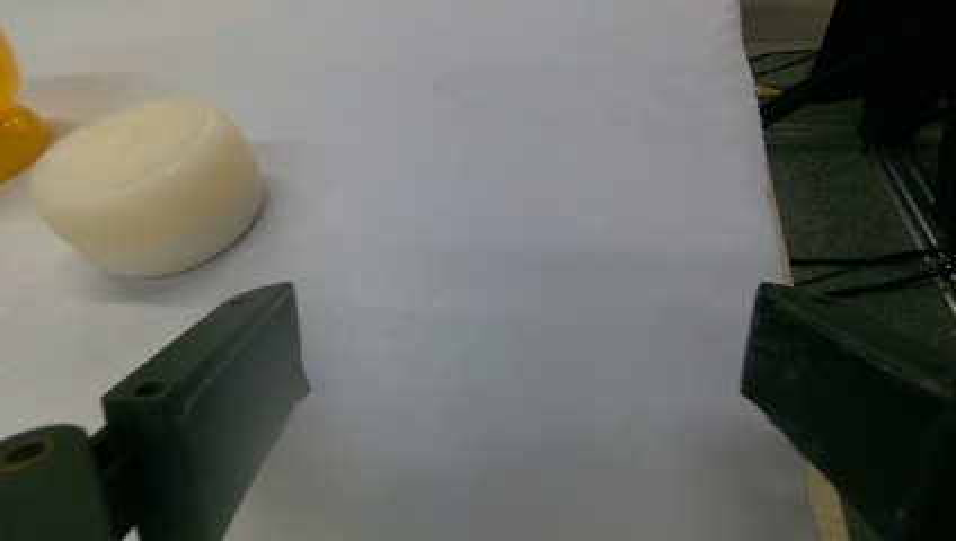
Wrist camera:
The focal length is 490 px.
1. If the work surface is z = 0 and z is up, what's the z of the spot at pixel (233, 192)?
2.0 cm
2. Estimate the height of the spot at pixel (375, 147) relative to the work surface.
0.0 cm
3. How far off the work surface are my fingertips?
2.8 cm
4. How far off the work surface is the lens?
11.9 cm
